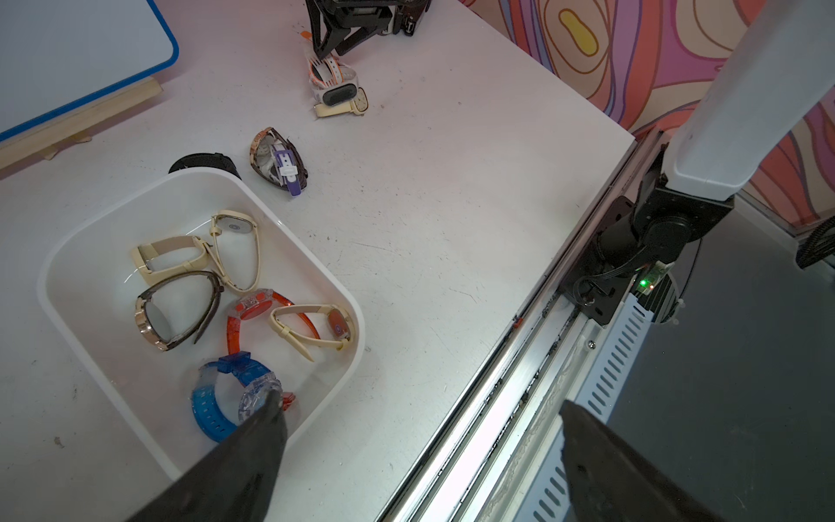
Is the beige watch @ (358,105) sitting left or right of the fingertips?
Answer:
left
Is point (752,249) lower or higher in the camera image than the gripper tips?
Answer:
higher
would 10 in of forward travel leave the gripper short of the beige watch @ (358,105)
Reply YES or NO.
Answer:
YES
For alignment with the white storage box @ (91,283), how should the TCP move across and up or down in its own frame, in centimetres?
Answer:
left: 28.4 cm, then down: 4.5 cm
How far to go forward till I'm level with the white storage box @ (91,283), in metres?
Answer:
approx. 0.153 m
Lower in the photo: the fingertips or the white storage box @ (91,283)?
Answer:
the fingertips
